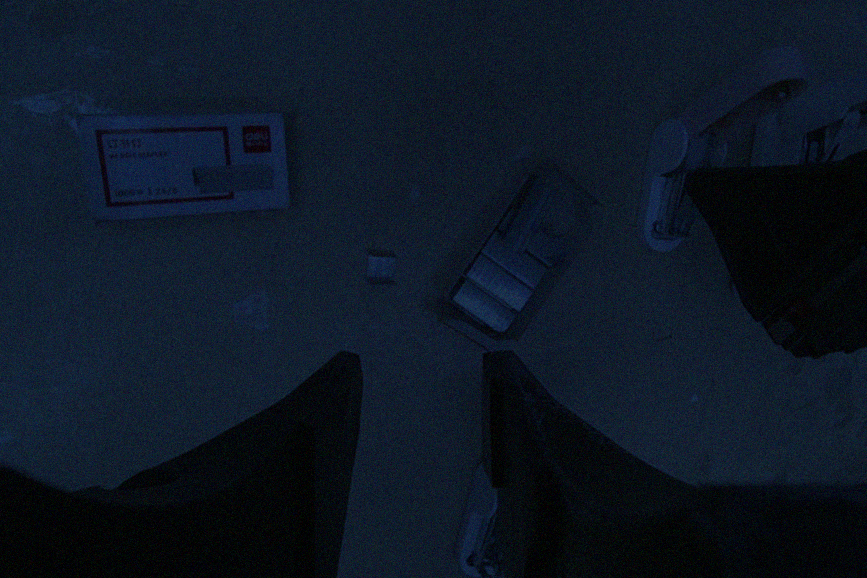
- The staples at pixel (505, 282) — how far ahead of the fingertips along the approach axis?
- 104 mm
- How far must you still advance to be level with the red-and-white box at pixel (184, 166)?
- 91 mm
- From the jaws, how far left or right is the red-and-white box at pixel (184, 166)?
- Left 92 mm
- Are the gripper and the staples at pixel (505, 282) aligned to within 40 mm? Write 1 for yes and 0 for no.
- 0
